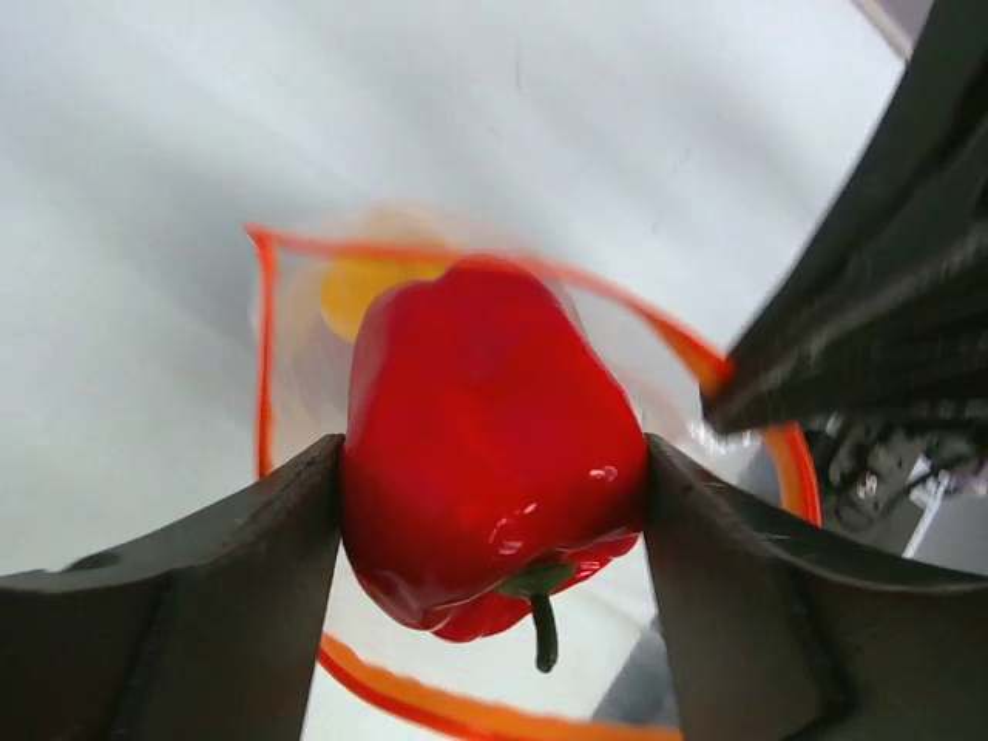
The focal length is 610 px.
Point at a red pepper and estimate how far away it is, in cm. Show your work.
Pixel: (496, 456)
Edges: (343, 446), (644, 478)
Size in the image = sqrt((644 - 343)**2 + (478 - 446)**2) = 303 px
True size ~ 6.6 cm
Depth = focal length * true size / size in the image = 610 * 6.6 / 303 = 13.3 cm
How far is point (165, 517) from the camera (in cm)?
33.3
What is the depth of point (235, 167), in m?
0.348
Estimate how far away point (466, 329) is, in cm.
14.6
